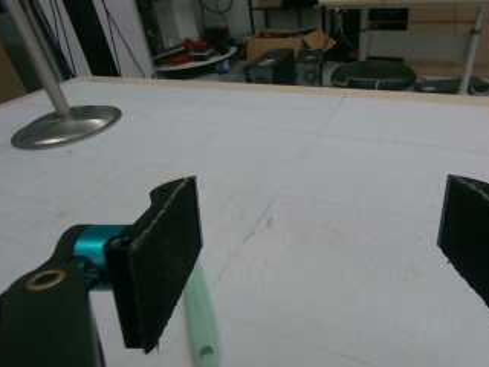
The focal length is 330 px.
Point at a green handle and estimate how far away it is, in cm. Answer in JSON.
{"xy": [200, 324], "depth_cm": 20.1}
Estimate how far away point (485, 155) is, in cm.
33.2
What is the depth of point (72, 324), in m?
0.050
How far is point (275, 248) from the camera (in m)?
0.251
